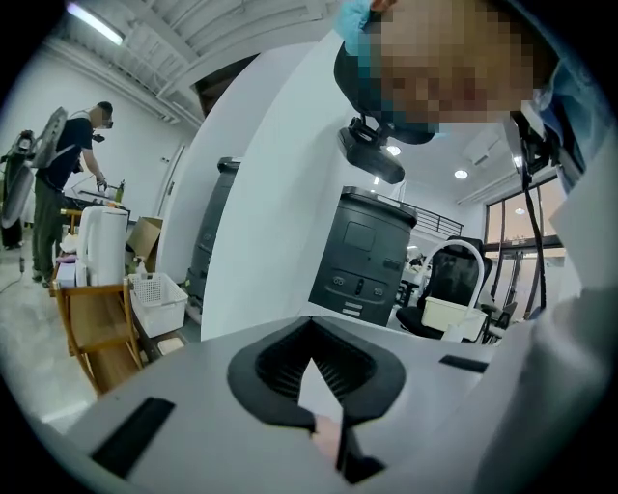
Check whether the camera can see a dark machine. Answer yes or no. yes
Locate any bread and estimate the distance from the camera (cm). I can't spot any bread.
